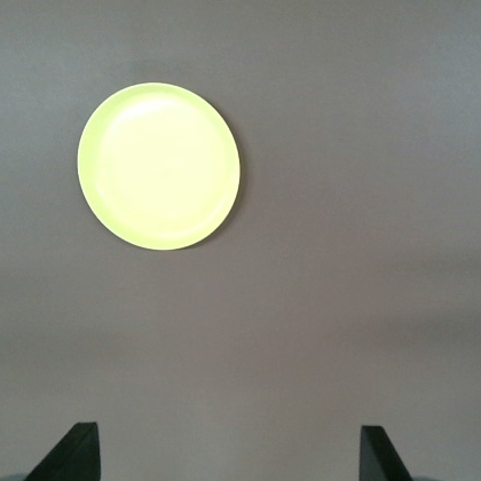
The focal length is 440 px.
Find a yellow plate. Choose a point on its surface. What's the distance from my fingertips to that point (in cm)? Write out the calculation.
Where the fingertips would meet: pixel (234, 436), depth ≈ 16.4 cm
Yellow plate: pixel (158, 152), depth ≈ 51.1 cm
Ahead = object depth - fingertip depth = 51.1 - 16.4 = 34.7 cm
Right of the fingertips ≈ -11.1 cm
Down from the fingertips ≈ -20.1 cm
Distance = √(ahead² + right² + down²) = √(34.7² + (-11.1)² + (-20.1)²) = 41.6 cm
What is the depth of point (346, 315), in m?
0.560
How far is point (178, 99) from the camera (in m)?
0.492
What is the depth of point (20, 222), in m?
0.540
